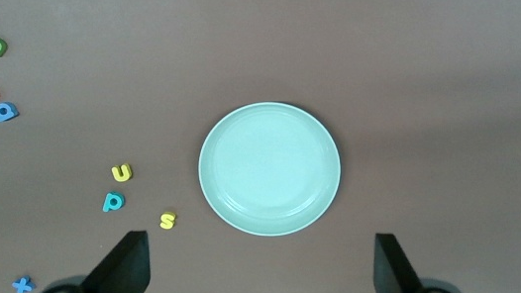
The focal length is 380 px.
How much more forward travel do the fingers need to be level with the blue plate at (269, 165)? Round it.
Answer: 0.39 m
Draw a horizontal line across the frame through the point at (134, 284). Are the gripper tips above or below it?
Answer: above
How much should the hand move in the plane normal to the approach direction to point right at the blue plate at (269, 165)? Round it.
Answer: left: 0.02 m, down: 0.08 m
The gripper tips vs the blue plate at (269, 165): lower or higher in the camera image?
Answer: lower
